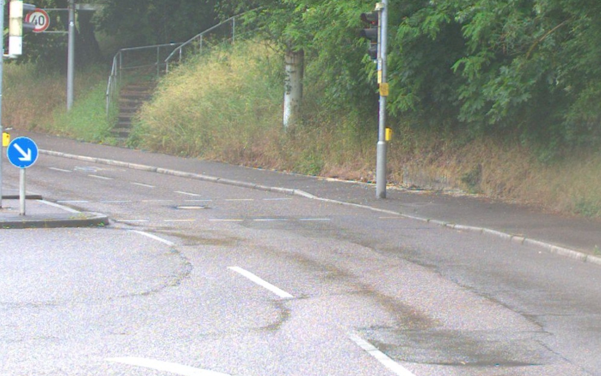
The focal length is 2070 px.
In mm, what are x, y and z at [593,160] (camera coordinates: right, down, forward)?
(4528, -431, 31963)

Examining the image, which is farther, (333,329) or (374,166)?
(374,166)

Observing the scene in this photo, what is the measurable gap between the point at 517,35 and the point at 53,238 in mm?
12268

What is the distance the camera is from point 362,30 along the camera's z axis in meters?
36.7

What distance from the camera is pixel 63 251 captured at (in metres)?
23.6

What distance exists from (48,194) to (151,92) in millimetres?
18527

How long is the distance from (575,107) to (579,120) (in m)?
0.83

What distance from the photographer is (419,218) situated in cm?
3022

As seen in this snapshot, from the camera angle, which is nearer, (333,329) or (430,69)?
(333,329)

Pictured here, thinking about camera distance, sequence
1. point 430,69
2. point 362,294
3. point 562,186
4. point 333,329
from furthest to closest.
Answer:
point 430,69 → point 562,186 → point 362,294 → point 333,329

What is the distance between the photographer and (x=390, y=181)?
36738 mm

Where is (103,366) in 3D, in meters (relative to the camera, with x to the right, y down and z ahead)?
(-1.30, 1.17, 13.70)

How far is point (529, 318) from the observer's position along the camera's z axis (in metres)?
17.2

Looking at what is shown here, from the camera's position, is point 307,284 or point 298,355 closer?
point 298,355

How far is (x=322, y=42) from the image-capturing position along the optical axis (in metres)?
40.2

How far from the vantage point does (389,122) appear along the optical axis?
126 feet

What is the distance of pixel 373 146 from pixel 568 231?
41.9 ft

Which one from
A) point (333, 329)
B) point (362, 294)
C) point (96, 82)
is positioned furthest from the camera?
point (96, 82)

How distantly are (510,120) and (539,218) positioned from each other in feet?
12.9

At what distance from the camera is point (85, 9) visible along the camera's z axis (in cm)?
5489

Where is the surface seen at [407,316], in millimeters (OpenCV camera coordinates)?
(874, 1056, 17049)

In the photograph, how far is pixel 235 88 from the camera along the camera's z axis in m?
44.8

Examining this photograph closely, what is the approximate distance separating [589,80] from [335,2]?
7.14 metres
